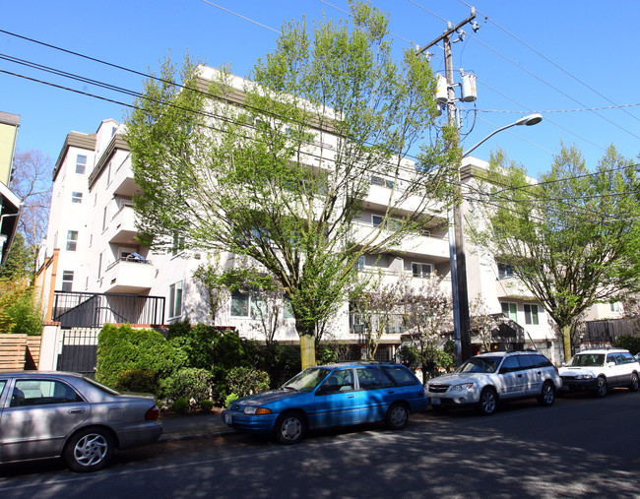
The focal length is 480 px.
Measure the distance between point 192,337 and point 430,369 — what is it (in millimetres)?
9999

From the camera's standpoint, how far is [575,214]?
20.1 meters

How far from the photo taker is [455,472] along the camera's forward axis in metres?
6.86

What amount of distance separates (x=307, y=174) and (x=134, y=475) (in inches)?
354

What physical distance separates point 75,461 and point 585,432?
9608 mm

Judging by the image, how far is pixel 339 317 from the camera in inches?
817

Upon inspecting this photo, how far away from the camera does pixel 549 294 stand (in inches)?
852

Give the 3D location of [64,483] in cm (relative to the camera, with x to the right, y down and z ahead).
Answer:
(-360, 330, 670)

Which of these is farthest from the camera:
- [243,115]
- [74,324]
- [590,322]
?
[590,322]

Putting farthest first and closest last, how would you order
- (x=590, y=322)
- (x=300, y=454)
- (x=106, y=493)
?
1. (x=590, y=322)
2. (x=300, y=454)
3. (x=106, y=493)

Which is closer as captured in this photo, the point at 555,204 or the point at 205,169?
the point at 205,169

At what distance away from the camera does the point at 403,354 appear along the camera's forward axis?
69.9ft

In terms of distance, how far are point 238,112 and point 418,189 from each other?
578 cm

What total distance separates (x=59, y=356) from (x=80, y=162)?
84.9 ft

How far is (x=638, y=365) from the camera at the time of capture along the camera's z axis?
1914 cm

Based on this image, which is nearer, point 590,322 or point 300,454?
point 300,454

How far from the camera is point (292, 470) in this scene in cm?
720

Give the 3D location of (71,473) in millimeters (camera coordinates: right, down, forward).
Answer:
(-3785, 3418, 7246)

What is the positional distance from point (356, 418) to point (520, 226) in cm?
1363

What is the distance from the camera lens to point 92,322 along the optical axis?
17547mm

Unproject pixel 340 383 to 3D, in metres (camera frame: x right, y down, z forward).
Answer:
(0.45, 2.97, 10.55)

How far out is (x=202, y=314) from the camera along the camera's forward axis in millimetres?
18578

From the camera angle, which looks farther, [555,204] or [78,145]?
[78,145]
